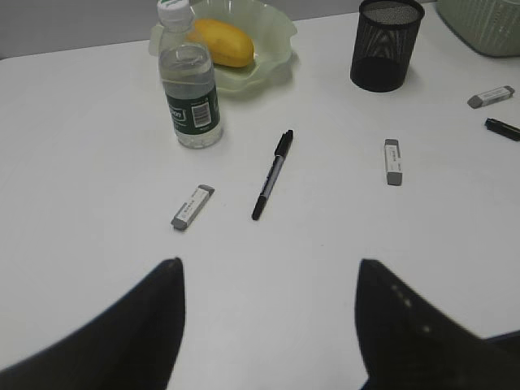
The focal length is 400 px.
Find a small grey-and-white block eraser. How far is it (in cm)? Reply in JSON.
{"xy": [193, 205], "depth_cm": 42.7}
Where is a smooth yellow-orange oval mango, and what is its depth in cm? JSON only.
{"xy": [230, 45], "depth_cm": 57.1}
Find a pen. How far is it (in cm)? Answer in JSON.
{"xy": [280, 153], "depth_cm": 47.4}
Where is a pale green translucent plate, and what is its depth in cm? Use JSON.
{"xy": [268, 26], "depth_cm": 62.4}
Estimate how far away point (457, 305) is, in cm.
35.5
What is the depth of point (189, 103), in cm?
44.5
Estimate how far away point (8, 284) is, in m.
0.38
